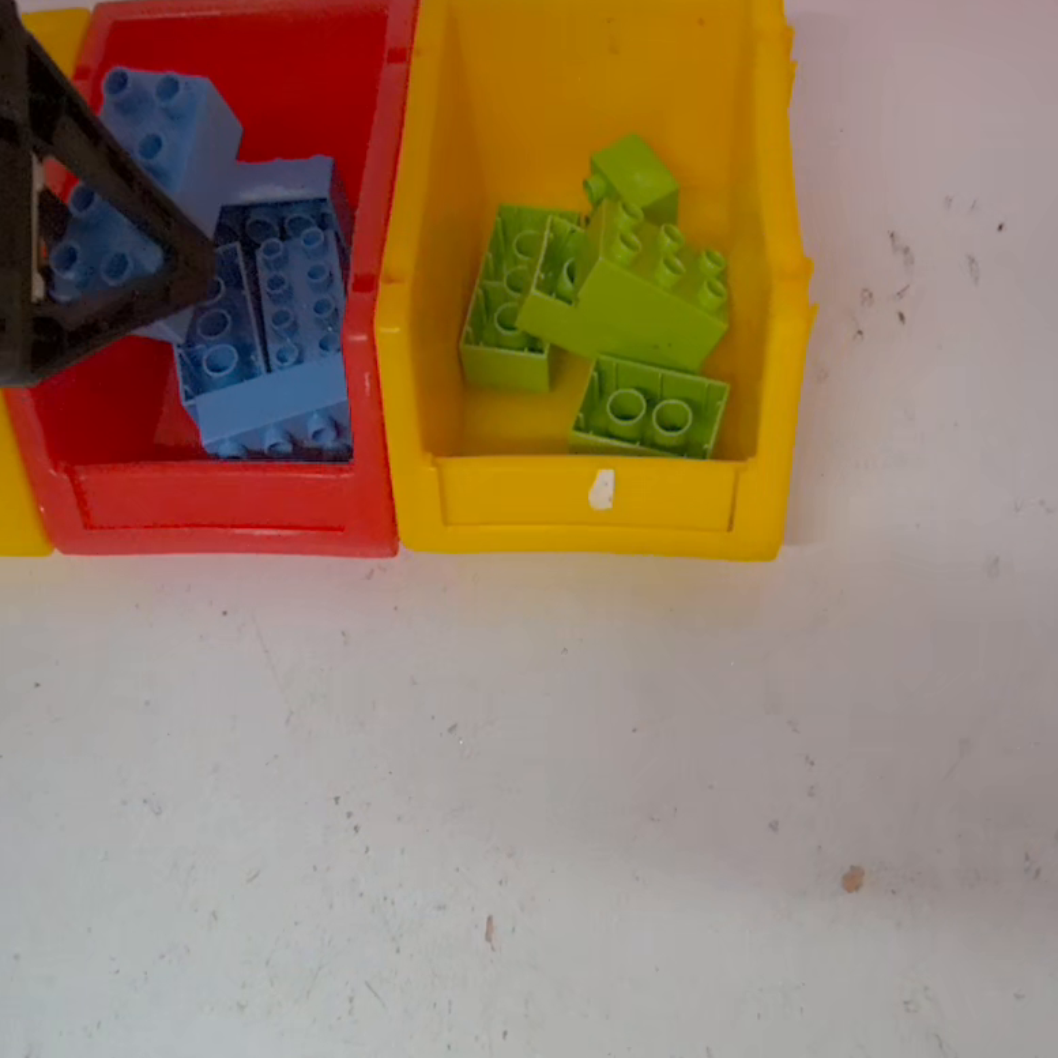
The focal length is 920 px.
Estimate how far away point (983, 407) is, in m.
0.333
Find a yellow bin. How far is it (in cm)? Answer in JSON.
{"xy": [565, 61], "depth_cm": 33.2}
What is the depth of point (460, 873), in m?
0.289
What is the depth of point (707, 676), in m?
0.305
